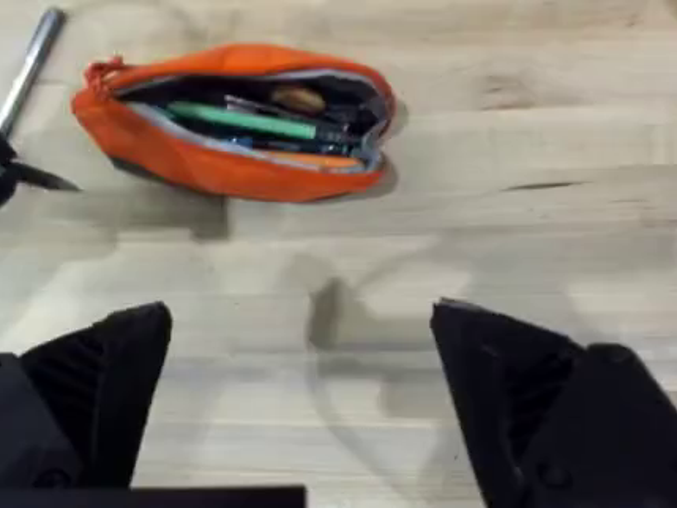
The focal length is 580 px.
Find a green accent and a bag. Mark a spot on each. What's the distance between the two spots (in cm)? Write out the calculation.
Green accent: pixel (292, 128), depth ≈ 41.5 cm
Bag: pixel (250, 120), depth ≈ 41.8 cm
Gap in the image plane ≈ 3.2 cm
Depth gap = 41.8 − 41.5 = 0.3 cm
Straight-line distance = √(gap in the image plane² + depth gap²) = √(3.2² + 0.3²) = 3.2 cm
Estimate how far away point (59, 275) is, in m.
0.479
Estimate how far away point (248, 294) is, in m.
0.456
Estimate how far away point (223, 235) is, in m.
0.459
